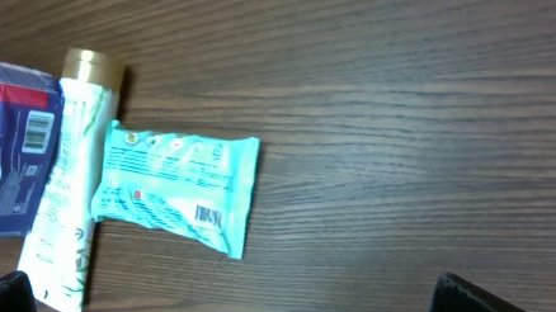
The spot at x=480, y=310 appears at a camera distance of 0.08 m.
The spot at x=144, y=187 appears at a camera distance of 0.30 m.
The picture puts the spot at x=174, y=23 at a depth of 0.35 m.
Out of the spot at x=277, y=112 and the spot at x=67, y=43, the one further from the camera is the spot at x=67, y=43.
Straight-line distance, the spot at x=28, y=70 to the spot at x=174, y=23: 0.12 m.
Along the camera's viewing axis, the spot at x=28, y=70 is 0.30 m out.
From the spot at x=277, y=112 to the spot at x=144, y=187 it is 0.12 m.
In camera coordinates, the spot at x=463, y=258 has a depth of 0.28 m.
